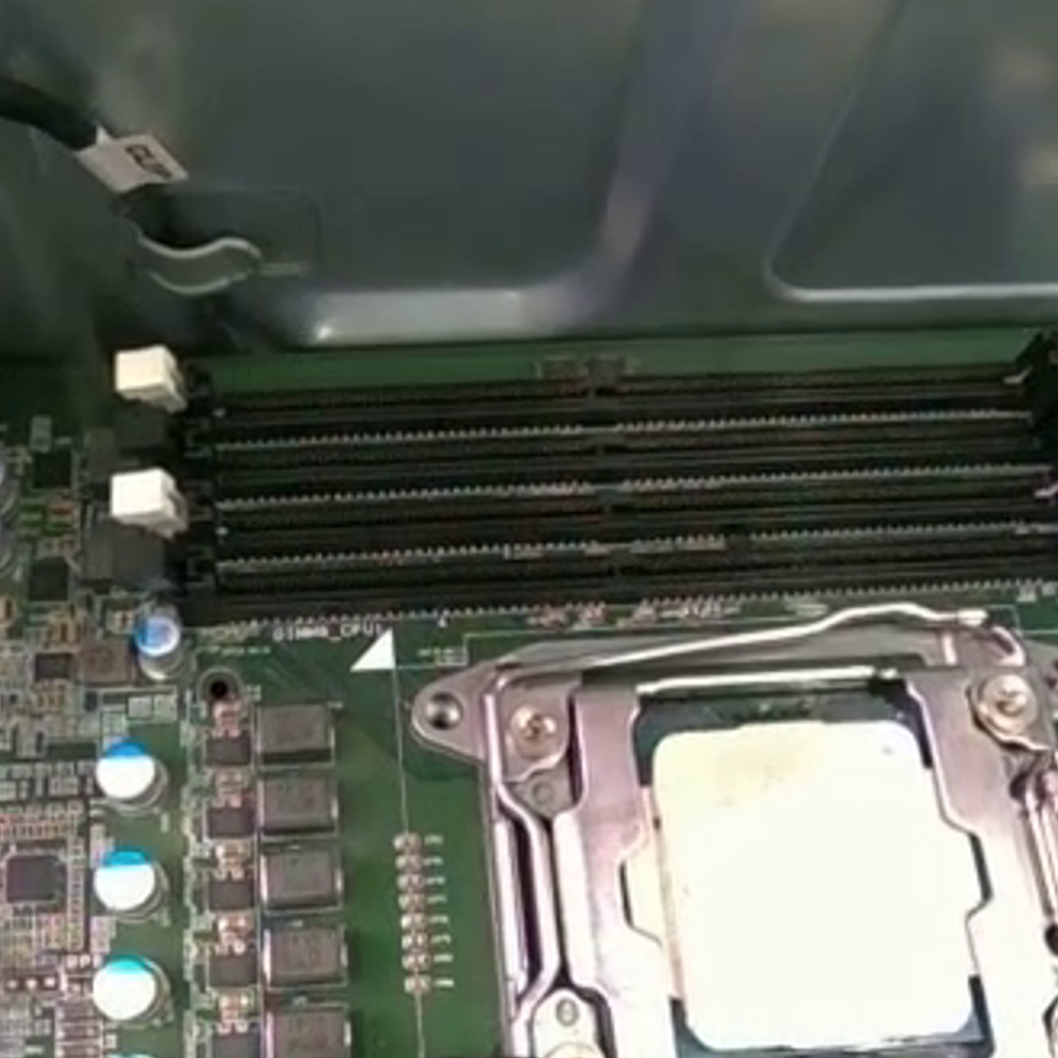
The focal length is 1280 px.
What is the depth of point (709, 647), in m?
0.190
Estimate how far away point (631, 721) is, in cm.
18.3
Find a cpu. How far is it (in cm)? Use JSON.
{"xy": [811, 879], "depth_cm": 17.3}
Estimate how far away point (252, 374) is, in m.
0.206
